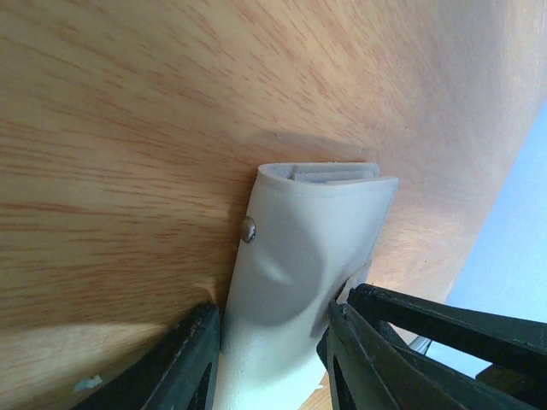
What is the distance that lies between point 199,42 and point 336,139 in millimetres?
62

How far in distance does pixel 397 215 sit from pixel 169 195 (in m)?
0.160

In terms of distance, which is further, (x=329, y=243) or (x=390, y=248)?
(x=390, y=248)

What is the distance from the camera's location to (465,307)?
68.5cm

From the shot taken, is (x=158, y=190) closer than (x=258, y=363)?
Yes

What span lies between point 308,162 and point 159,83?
2.11 inches

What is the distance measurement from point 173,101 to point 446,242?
0.384m

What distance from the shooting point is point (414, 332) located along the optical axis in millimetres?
120

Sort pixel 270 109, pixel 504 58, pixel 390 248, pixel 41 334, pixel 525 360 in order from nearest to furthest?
pixel 41 334 < pixel 270 109 < pixel 525 360 < pixel 390 248 < pixel 504 58

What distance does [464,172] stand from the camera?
0.303 metres

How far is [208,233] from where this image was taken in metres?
0.085

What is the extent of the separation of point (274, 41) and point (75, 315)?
2.85 inches

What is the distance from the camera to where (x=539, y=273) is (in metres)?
0.619

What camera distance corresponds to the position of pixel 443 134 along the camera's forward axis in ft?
0.676

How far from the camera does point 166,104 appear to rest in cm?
6.3

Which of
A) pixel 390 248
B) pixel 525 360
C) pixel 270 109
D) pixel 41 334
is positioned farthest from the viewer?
pixel 390 248

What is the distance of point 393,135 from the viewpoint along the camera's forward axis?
14.9cm

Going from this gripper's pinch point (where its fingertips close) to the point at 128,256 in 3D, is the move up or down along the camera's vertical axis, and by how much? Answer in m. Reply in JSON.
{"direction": "up", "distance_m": 0.023}

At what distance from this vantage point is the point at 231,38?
68 millimetres

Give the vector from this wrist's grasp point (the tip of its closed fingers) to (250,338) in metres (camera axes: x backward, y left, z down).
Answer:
(-0.001, 0.006, 0.005)

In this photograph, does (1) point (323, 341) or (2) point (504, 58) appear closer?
(1) point (323, 341)

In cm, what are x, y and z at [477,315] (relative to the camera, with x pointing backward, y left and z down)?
(-11.4, -7.1, 3.9)

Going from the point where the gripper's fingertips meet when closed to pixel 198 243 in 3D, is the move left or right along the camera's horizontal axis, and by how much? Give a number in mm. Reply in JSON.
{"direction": "left", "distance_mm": 19}

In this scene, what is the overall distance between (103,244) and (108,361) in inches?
1.22

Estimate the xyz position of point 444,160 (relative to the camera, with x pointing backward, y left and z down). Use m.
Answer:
(-0.231, -0.121, -0.030)

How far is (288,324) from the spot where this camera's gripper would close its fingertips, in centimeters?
0.7

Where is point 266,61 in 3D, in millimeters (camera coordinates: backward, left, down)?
(-77, 1, -33)
